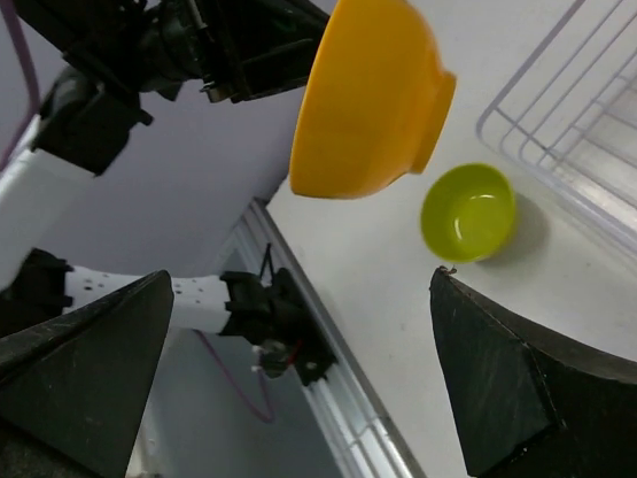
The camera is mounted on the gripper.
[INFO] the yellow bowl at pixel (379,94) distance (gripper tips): 8.6 cm
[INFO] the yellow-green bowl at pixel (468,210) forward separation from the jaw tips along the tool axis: 26.8 cm
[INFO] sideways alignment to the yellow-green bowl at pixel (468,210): right: 18.1 cm
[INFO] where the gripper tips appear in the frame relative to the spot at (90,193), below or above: below
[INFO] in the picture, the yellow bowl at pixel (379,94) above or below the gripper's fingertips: above
